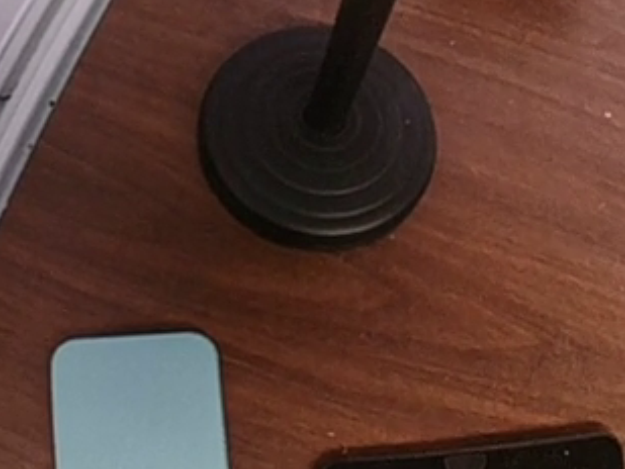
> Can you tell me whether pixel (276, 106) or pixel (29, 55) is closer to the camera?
Pixel (276, 106).
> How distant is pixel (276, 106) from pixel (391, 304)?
About 10.4 centimetres.
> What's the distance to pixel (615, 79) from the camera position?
About 36.5 centimetres.
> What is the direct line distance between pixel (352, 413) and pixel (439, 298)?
About 6.6 centimetres.
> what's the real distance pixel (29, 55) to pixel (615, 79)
About 34.0 centimetres.
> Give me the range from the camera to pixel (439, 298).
About 30.8 centimetres.
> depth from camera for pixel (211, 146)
About 29.9 centimetres.
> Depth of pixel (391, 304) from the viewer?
About 30.4 centimetres.
